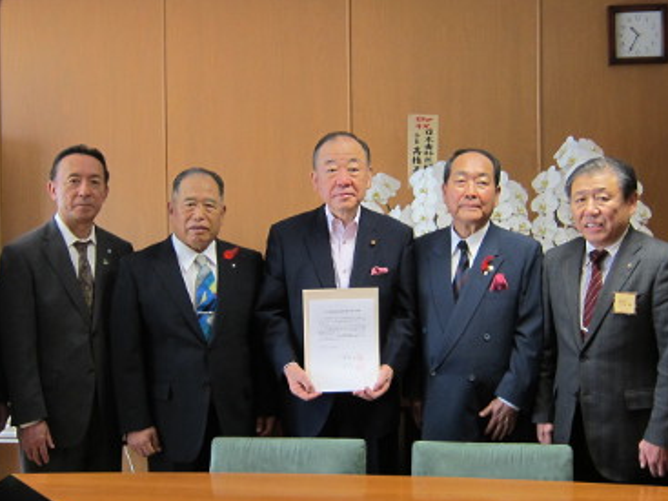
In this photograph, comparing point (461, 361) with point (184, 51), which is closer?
point (461, 361)

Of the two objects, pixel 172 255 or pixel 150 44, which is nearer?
pixel 172 255

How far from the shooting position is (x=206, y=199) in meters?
3.28

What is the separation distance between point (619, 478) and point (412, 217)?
1.66 meters

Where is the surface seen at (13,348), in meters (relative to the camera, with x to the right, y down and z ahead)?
(-1.18, 0.36, 3.23)

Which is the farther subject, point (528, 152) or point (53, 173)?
point (528, 152)

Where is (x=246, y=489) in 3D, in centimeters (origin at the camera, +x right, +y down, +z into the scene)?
(-25, 67, 249)

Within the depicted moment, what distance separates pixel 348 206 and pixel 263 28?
204 centimetres

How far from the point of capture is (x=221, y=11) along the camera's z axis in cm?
494

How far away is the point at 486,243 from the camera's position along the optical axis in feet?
10.6

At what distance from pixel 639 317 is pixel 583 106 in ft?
6.95

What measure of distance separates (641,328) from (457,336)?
633 millimetres

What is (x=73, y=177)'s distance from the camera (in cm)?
328

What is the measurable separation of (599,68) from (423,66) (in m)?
0.97

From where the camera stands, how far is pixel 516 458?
2629mm

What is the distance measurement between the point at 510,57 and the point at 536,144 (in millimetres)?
507

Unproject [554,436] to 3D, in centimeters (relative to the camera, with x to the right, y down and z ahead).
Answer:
(79, 66, 312)

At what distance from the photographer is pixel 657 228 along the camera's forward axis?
4.79m

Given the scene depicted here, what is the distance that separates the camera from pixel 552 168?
169 inches

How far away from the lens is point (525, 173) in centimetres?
484

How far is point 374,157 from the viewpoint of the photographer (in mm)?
4895
